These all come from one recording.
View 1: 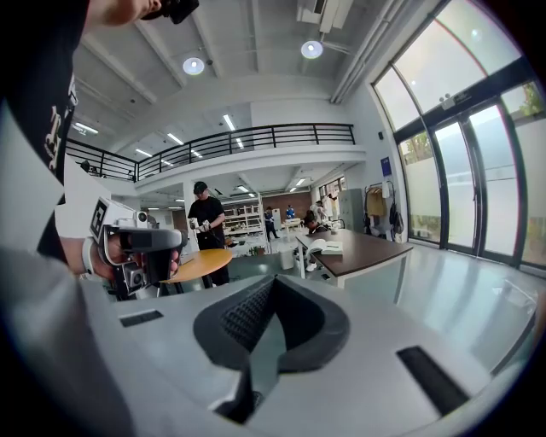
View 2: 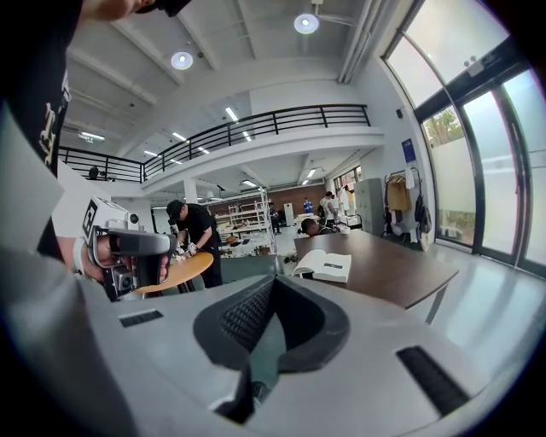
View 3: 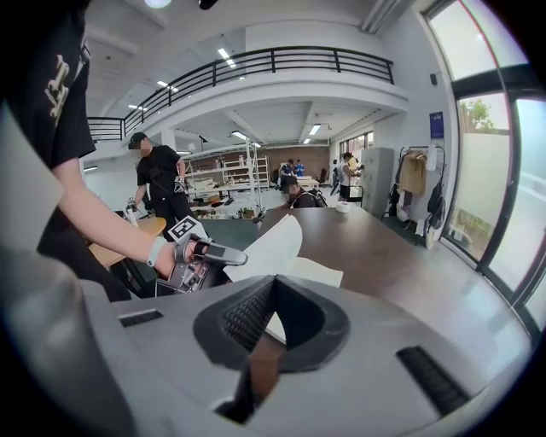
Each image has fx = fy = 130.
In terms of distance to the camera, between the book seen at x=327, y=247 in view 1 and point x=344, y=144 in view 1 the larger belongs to point x=344, y=144 in view 1.
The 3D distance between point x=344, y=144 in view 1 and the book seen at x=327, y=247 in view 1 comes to 3.91 m.
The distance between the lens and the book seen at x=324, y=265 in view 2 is 0.70 m.
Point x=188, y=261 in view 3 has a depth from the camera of 0.22 m.
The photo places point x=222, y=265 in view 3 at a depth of 0.25 m.
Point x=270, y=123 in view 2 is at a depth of 3.03 m.
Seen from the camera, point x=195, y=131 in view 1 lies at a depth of 5.53 m.
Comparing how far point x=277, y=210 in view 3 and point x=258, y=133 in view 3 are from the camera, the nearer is point x=277, y=210 in view 3.
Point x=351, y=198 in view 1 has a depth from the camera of 3.80 m.
